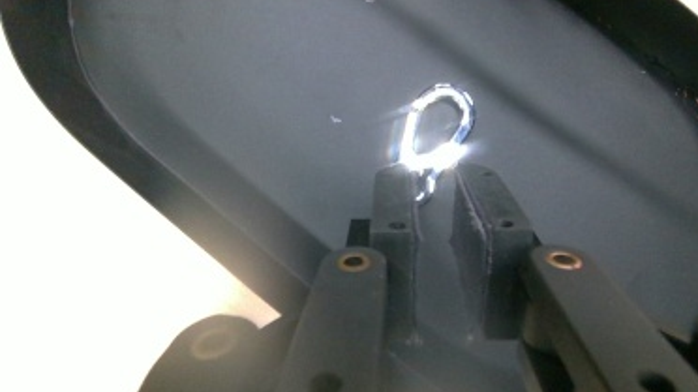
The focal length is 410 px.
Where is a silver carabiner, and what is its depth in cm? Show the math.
Pixel: (426, 164)
Edge pixels: (405, 134), (464, 152)
Span in pixels = sqrt((464 - 405)^2 + (152 - 134)^2) = 62 px
Actual span ≈ 2.4 cm
Depth = focal length * actual span / span in pixels = 410 * 2.4 / 62 = 15.9 cm
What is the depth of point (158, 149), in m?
0.159
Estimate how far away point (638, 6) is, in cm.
14.0
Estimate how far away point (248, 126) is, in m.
0.158
